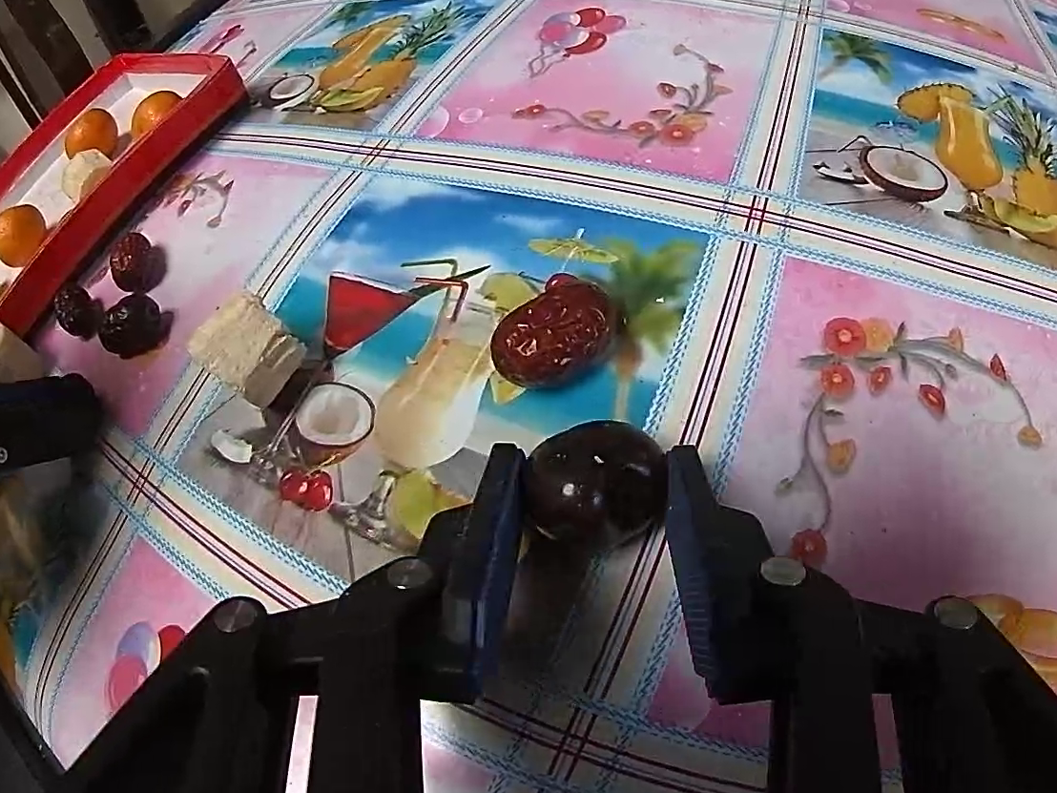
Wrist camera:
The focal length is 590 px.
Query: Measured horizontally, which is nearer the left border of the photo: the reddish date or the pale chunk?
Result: the pale chunk
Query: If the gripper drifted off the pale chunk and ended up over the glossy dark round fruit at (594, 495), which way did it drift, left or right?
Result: right
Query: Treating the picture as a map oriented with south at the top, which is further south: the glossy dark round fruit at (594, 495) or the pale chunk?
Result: the pale chunk
